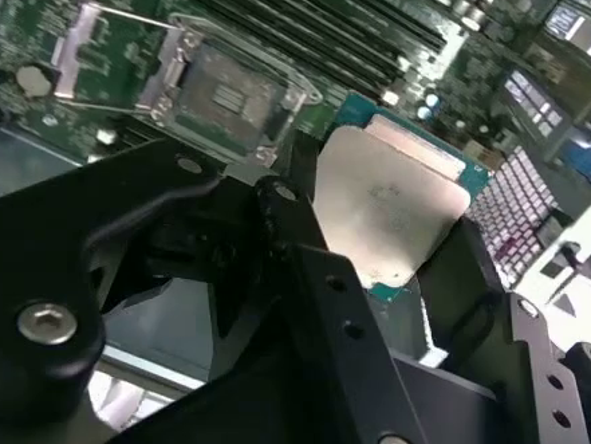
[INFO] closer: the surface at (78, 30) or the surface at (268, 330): the surface at (268, 330)
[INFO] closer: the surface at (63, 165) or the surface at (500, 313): the surface at (500, 313)
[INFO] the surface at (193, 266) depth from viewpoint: 105 millimetres
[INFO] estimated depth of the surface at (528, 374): 88 millimetres
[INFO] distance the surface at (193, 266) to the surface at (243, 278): 10 millimetres
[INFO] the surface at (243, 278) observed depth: 104 millimetres
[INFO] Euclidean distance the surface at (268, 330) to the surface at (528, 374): 46 millimetres
